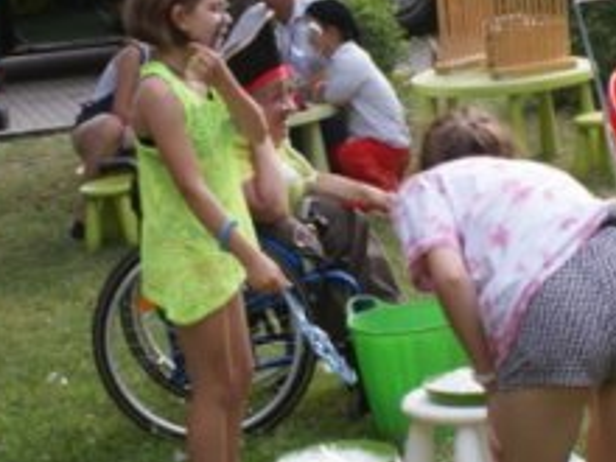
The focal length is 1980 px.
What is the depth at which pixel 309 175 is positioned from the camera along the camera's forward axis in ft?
21.2

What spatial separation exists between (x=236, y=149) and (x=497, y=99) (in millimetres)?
5415

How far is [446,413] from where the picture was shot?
503 centimetres

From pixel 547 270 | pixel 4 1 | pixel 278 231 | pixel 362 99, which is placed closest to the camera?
pixel 547 270

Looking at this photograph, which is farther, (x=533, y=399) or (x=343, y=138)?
(x=343, y=138)

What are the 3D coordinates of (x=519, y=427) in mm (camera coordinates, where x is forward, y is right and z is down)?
(3614, 386, 359)

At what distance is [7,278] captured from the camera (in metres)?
9.22

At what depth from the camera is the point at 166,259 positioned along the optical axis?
5.03 meters

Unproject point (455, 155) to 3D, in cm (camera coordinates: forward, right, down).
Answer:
(376, 28, -14)

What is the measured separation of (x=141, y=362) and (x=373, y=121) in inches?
104

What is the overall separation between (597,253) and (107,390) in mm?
3080

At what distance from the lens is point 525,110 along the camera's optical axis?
39.0 feet

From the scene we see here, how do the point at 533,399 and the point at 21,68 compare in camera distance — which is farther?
the point at 21,68

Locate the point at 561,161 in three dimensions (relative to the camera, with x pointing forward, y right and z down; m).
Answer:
(10.80, 1.39, -0.38)

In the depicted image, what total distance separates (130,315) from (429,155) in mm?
2742

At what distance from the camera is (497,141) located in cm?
377

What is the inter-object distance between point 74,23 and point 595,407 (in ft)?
48.7

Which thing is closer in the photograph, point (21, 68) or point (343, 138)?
point (343, 138)

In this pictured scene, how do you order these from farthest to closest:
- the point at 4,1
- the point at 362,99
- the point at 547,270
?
the point at 4,1, the point at 362,99, the point at 547,270

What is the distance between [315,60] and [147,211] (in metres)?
3.80

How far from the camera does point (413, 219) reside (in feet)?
11.7

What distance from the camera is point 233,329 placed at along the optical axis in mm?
5103

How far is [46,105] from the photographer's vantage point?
15.8 meters
